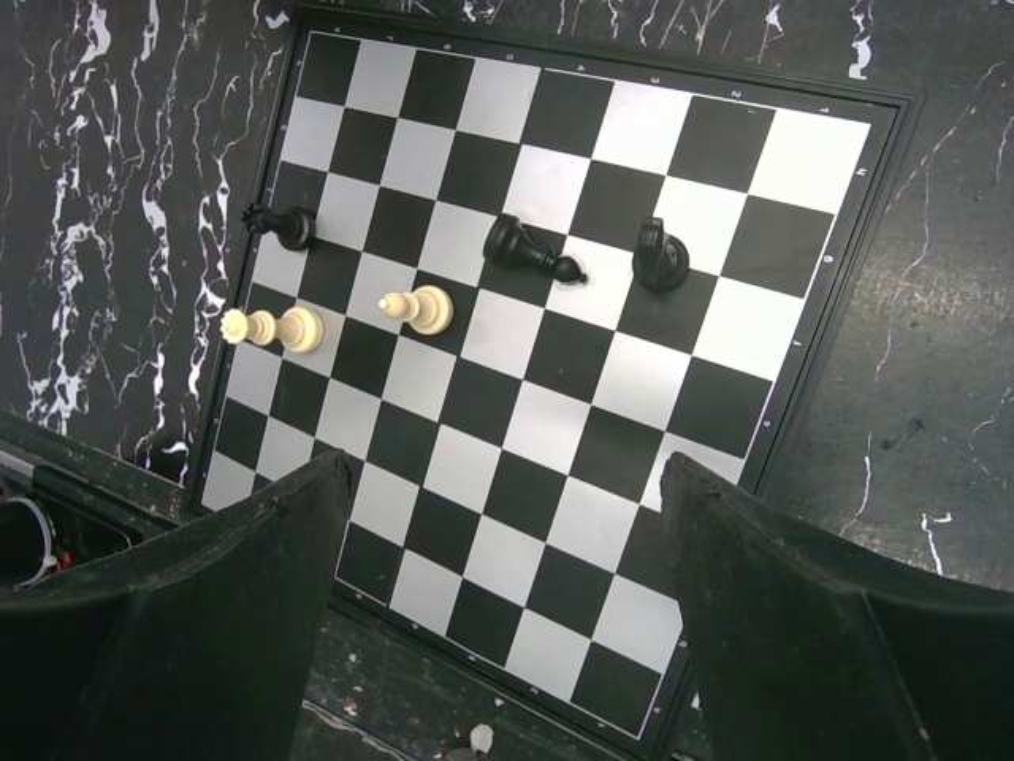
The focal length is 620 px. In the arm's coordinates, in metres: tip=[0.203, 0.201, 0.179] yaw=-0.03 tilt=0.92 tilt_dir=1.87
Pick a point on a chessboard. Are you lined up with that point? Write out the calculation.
Chessboard: pixel (539, 395)
Spot straight below the gripper: (629, 427)
Error right in the picture ~ -0.043 m
Error up in the picture ~ 0.015 m
Picture right, in the arm's axes = (cos(yaw), sin(yaw)) = (cos(-0.03), sin(-0.03)) = (1.000, -0.030)
Picture up, in the arm's axes = (-sin(yaw), cos(yaw)) = (0.030, 1.000)
Move = error right * picture right + error up * picture up = -0.043 * (1.000, -0.030) + 0.015 * (0.030, 1.000) = (-0.043, 0.016) m
Goal = tip + move = (0.203, 0.201) + (-0.043, 0.016) = (0.160, 0.217) m
Distance to move = sqrt((-0.043)**2 + 0.016**2) = 0.046 m
Lined up (within 0.02 m)? 0.046 >= 0.02, so no
